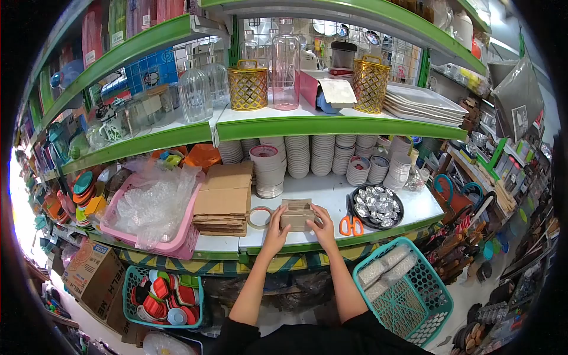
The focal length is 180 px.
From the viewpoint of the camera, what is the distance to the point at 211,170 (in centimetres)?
57.2

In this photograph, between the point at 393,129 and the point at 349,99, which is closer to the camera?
the point at 349,99

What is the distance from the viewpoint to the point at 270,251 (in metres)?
0.463

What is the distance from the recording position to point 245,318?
0.338 m

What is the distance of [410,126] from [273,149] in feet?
1.435

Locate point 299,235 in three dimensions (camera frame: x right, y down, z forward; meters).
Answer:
(0.038, 0.192, 0.562)

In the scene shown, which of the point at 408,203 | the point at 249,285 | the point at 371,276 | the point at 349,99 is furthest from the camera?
the point at 408,203

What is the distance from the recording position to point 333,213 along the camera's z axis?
0.628m

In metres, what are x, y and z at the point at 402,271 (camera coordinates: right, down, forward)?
(0.430, 0.362, 0.513)

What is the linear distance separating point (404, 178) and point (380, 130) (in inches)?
14.05

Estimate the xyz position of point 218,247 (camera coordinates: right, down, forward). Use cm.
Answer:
(-22.0, 22.6, 51.0)

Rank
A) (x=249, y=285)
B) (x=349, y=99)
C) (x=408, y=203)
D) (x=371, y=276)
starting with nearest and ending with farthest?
(x=349, y=99)
(x=249, y=285)
(x=371, y=276)
(x=408, y=203)

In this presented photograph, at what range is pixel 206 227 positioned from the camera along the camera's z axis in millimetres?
515

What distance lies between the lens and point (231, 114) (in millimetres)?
405

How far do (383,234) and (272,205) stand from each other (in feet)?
1.521

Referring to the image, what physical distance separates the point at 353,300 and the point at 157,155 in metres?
0.938

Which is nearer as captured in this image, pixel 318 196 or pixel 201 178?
pixel 201 178

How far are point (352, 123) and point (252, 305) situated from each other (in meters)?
0.508

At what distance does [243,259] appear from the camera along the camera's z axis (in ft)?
1.805

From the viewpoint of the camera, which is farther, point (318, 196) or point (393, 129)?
point (318, 196)

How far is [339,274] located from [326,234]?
0.403ft

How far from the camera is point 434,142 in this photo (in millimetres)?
2182

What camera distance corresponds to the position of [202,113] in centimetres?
36.7
